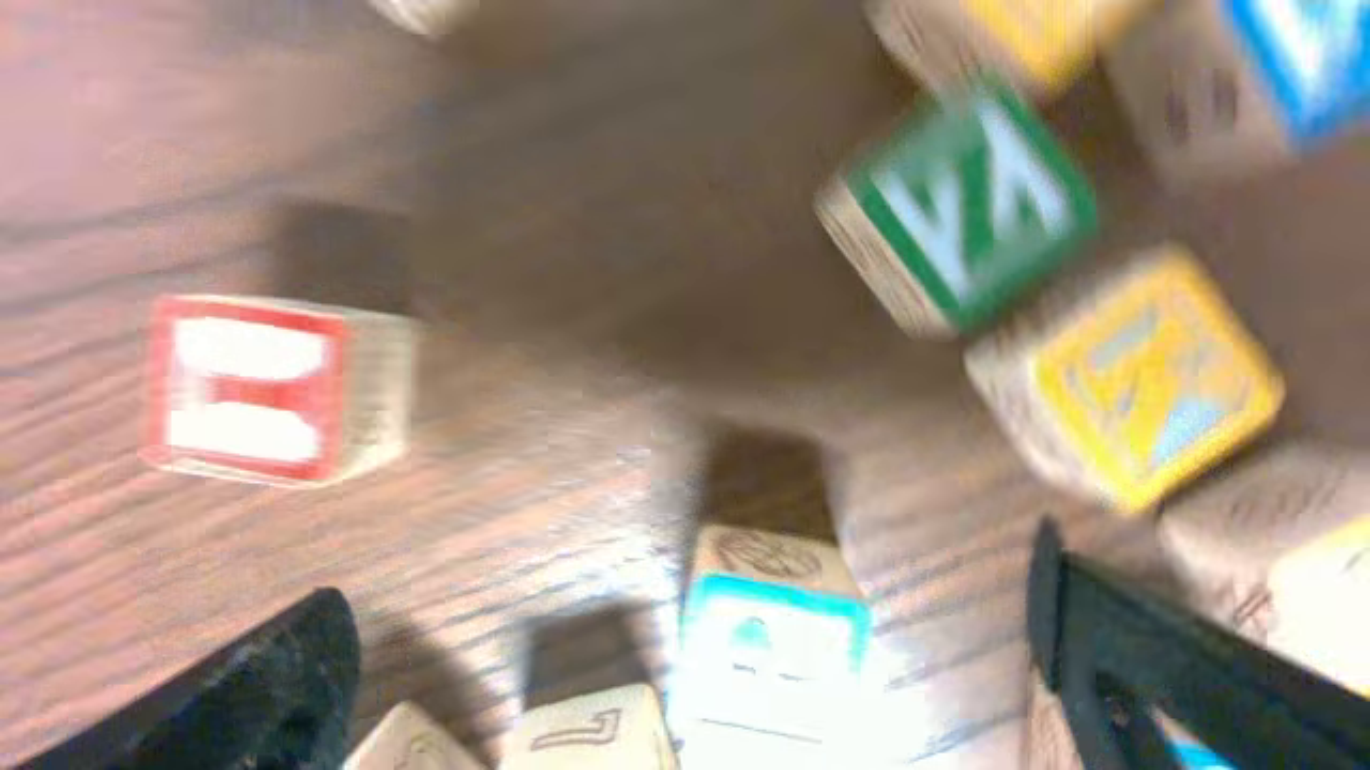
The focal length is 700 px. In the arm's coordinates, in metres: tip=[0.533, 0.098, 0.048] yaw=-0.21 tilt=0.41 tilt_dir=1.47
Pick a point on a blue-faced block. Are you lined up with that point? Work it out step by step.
Blue-faced block: at (773, 629)
Going straight down, the gripper lands at: (684, 583)
Gap right in the image ≈ 0.015 m
Gap up in the image ≈ -0.007 m
Image right, in the arm's axes = (cos(yaw), sin(yaw)) = (cos(-0.21), sin(-0.21)) = (0.978, -0.208)
Image up, in the arm's axes = (-sin(yaw), cos(yaw)) = (0.208, 0.978)
Move = gap right · image right + gap up · image up = 0.015 · (0.978, -0.208) + (-0.007) · (0.208, 0.978) = (0.013, -0.010) m
Goal = tip + move = (0.533, 0.098) + (0.013, -0.010) = (0.546, 0.088) m
Distance to move = √(0.013² + (-0.010)²) = 0.016 m
Lined up (within 0.02 m)? 0.016 < 0.02, so yes
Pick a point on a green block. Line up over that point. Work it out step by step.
Green block: at (957, 204)
Going straight down, the gripper lands at: (684, 583)
Gap right in the image ≈ 0.043 m
Gap up in the image ≈ 0.063 m
Image right, in the arm's axes = (cos(yaw), sin(yaw)) = (cos(-0.21), sin(-0.21)) = (0.978, -0.208)
Image up, in the arm's axes = (-sin(yaw), cos(yaw)) = (0.208, 0.978)
Move = gap right · image right + gap up · image up = 0.043 · (0.978, -0.208) + 0.063 · (0.208, 0.978) = (0.055, 0.053) m
Goal = tip + move = (0.533, 0.098) + (0.055, 0.053) = (0.588, 0.151) m
Distance to move = √(0.055² + 0.053²) = 0.076 m
Lined up to begin with (within 0.02 m)? 0.076 ≥ 0.02, so no
